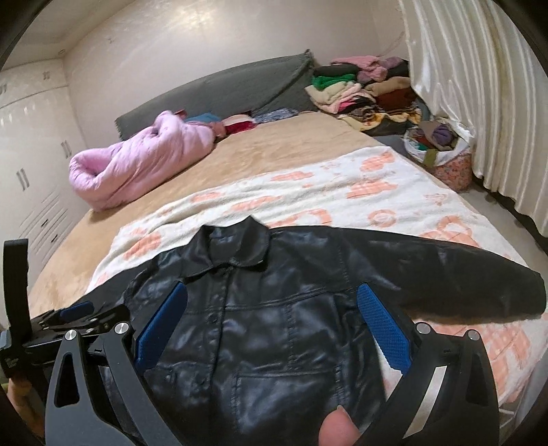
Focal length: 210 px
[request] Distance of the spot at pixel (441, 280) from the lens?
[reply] About 8.8 in from the camera.
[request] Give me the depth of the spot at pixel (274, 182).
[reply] Roughly 24.9 in.
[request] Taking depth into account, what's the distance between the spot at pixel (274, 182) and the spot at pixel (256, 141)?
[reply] 26.4 in
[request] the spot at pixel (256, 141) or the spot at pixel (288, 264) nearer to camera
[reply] Pretty sure it's the spot at pixel (288, 264).
